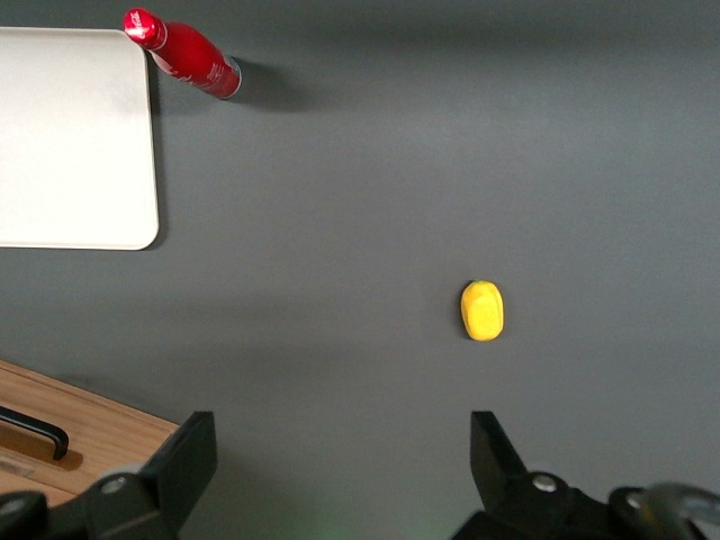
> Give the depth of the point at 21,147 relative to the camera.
550 millimeters
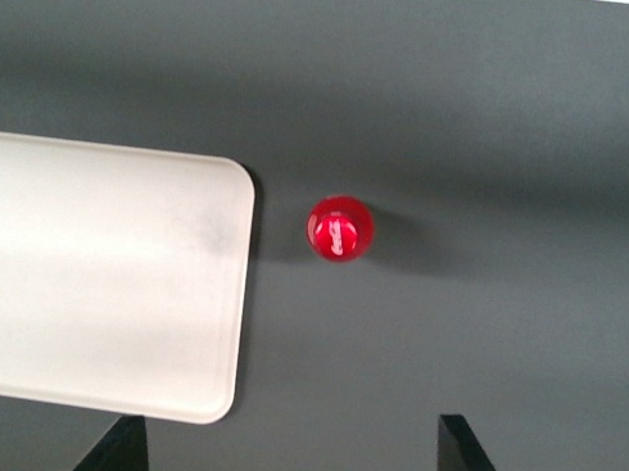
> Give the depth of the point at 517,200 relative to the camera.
473 millimeters
